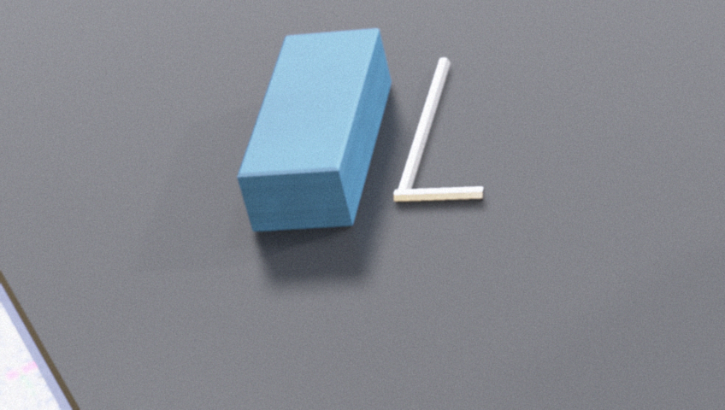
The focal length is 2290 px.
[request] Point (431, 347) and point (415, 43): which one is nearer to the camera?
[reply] point (431, 347)
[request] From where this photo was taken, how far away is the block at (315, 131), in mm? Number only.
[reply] 745
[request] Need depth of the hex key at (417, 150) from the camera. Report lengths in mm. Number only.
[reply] 761
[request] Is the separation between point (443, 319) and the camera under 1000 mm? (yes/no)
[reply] yes
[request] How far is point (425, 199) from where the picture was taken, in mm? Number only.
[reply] 741
